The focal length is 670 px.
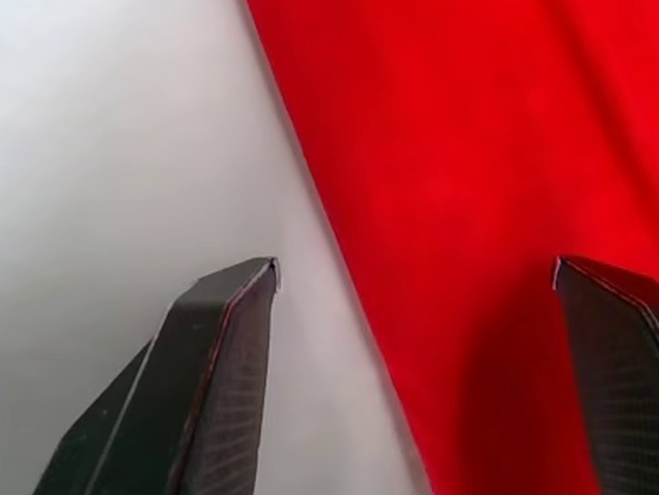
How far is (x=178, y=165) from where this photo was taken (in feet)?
0.36

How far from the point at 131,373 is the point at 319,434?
4.0 centimetres

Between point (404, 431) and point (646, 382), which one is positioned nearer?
point (646, 382)

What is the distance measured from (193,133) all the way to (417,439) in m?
0.06

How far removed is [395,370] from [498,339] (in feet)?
0.05

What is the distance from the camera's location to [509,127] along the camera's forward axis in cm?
10.4

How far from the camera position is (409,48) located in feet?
0.35

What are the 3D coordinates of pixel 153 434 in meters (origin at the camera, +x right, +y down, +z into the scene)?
(-0.016, 0.017, 0.064)

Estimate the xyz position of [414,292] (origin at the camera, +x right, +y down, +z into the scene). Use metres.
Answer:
(0.013, 0.007, 0.100)

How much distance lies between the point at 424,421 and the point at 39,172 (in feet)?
0.23

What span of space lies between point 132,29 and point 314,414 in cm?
7.1

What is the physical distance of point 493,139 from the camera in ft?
0.34

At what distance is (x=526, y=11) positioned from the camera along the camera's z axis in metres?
0.11

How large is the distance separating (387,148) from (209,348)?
0.153 feet

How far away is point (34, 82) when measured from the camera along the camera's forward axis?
0.11 meters

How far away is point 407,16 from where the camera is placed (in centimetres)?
10.7

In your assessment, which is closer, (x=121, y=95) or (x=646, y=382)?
(x=646, y=382)

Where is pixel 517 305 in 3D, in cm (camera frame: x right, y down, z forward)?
(2.8, 0.9, 9.8)

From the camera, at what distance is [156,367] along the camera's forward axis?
7.0cm

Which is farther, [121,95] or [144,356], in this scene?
[121,95]

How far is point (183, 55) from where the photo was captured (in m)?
0.12
